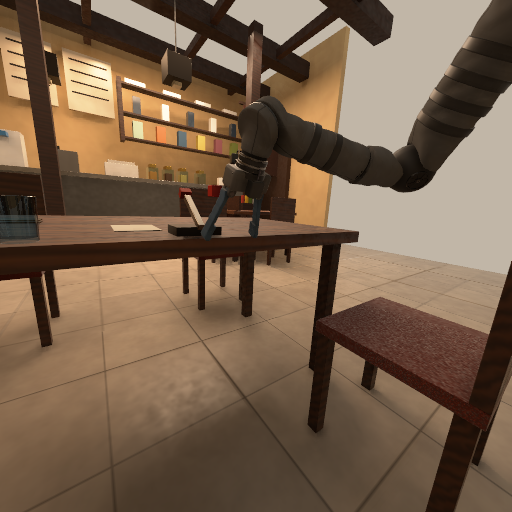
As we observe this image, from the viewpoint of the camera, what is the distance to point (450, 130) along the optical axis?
394 mm

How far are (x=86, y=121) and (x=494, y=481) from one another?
669.3 centimetres

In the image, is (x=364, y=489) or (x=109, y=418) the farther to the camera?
(x=109, y=418)

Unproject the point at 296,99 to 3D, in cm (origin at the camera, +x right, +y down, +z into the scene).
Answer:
(96.4, -372.7, 539.6)

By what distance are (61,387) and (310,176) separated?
209.95 inches

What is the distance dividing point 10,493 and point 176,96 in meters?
5.979

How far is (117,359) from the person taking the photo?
120.1cm

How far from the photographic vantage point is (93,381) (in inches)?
41.34

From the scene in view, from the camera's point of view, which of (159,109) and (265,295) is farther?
(159,109)

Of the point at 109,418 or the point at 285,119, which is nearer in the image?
the point at 285,119

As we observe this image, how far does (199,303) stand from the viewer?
1777mm

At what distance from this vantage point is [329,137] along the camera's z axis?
0.440 m

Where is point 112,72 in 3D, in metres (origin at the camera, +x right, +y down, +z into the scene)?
(-2.964, -3.790, 4.680)

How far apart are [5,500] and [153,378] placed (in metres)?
0.508

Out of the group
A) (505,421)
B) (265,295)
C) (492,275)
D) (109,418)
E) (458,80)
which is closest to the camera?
(458,80)

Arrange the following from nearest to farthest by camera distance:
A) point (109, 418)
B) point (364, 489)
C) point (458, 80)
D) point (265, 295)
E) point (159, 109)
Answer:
point (458, 80) → point (364, 489) → point (109, 418) → point (265, 295) → point (159, 109)

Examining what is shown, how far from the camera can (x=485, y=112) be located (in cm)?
37.4

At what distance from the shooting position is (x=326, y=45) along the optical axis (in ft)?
15.173

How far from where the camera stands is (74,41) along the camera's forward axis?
4279 mm

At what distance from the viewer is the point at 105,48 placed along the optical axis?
4545mm

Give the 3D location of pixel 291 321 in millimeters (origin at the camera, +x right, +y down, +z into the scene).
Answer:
(265, 489, 1690)

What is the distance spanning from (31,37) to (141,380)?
159.77 inches

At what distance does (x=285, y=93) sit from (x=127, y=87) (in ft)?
11.691
